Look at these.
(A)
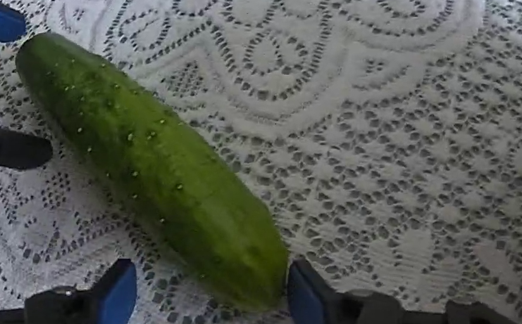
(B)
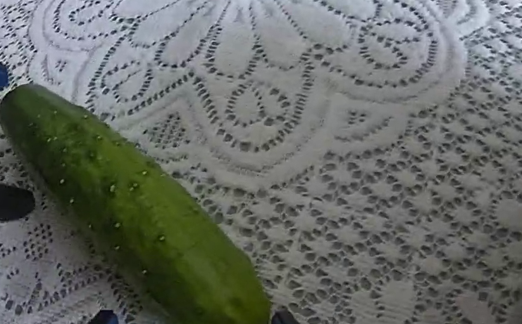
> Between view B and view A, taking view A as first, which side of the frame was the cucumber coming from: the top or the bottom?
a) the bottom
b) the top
b)
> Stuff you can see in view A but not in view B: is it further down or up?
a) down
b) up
a)
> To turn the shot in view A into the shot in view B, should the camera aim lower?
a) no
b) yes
a)
